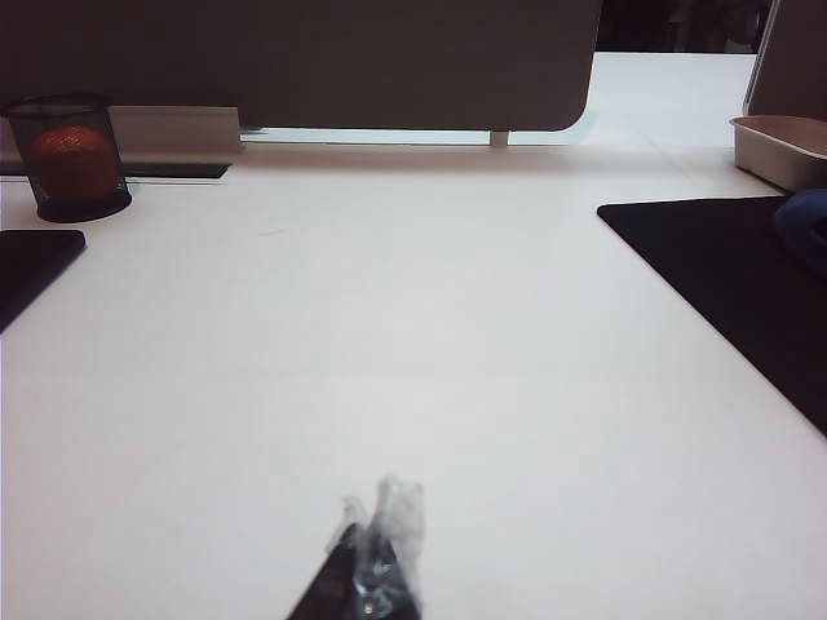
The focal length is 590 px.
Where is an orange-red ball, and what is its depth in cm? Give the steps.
Location: (71, 155)
Edge pixels: (75, 125), (75, 200)
Size in the image = 200 - 125 = 75 px
Physical size ~ 6.7 cm
Distance from the camera = focal length * physical size / size in the image = 590 * 6.7 / 75 = 52.7 cm
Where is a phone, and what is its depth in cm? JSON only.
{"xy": [29, 265], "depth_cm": 45.1}
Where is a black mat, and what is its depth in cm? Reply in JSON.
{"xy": [737, 286], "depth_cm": 44.8}
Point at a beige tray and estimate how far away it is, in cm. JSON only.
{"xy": [782, 147], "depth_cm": 60.7}
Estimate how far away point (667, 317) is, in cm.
41.3
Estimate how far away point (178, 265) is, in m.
0.48
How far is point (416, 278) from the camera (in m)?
0.46
